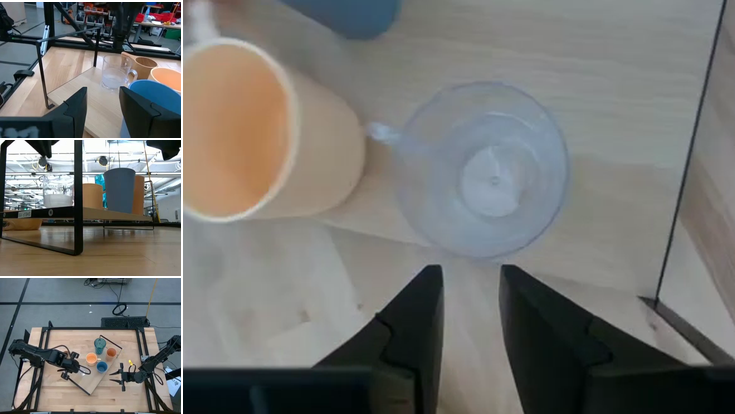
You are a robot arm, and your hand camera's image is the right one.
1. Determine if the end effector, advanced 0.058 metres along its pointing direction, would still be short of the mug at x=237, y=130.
yes
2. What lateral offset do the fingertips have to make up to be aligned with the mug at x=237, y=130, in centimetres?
12.4 to the left
